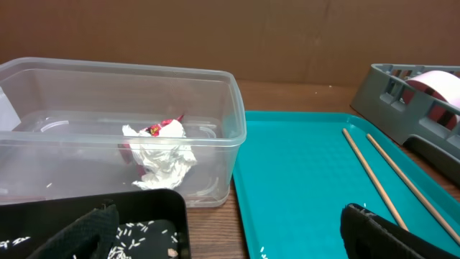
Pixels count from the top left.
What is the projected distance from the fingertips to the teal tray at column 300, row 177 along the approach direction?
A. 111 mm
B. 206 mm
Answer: B. 206 mm
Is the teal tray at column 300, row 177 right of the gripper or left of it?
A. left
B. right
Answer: B. right
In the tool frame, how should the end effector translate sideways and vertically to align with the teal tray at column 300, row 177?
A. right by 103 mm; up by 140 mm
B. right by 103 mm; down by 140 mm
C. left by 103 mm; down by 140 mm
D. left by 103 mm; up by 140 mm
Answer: B. right by 103 mm; down by 140 mm
